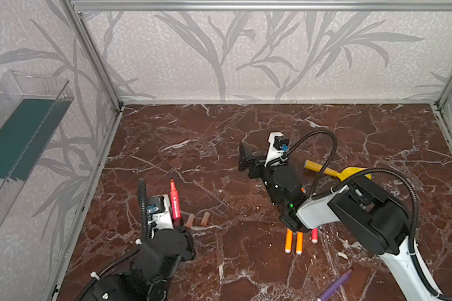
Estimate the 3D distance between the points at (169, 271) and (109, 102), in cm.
85.2
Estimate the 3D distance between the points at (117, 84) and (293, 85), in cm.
62.6
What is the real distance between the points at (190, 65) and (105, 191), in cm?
48.2
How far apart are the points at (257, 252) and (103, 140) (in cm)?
68.4
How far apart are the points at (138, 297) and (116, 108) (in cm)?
88.6
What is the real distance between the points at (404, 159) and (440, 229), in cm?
23.8
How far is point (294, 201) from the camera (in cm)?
82.5
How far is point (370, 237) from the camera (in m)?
0.581
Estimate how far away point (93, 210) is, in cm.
96.8
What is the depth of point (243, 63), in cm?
115.8
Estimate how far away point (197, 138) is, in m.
1.138
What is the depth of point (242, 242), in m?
0.910
